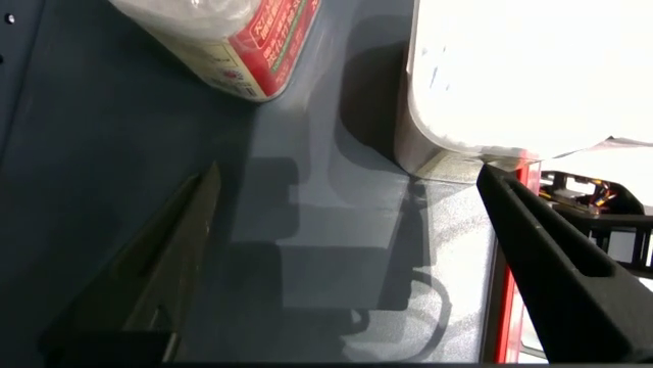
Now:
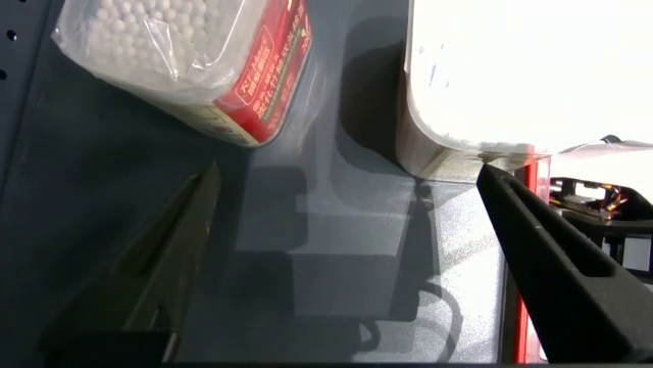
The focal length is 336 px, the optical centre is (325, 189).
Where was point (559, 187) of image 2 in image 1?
[551, 181]
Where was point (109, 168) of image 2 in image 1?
[115, 118]
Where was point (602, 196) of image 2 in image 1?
[591, 192]
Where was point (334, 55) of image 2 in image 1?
[342, 15]
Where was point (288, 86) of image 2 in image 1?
[297, 41]
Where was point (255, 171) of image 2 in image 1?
[260, 125]
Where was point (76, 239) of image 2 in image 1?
[80, 187]
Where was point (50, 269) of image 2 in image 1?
[54, 215]
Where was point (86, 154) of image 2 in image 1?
[92, 104]
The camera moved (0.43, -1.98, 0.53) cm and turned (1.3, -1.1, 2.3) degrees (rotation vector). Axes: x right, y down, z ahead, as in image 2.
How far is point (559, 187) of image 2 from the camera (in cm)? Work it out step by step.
Match in image 1: (551, 181)
Lens distortion: small
Without the rotation = (551, 181) rotated by (-1.3, 1.1, -2.3) degrees = (560, 179)
Parallax in y = 179 − 187 = -8 px, too small to triangulate
Depth by eye ≈ 85.0 cm
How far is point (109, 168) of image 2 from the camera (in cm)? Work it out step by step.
Match in image 1: (115, 118)
Lens distortion: small
Without the rotation = (115, 118) rotated by (-1.3, 1.1, -2.3) degrees = (122, 135)
Parallax in y = 135 − 168 = -33 px
Pixels from centre = 135 − 189 = -54 px
Depth = (focal length × move down − pixels from centre × move ahead) ÷ parallax = (336 × (-1.98) − (-54) × 0.53) ÷ (-33) = (-665.28 − (-28.62)) ÷ (-33) = -636.66 ÷ (-33) = 19.3 cm
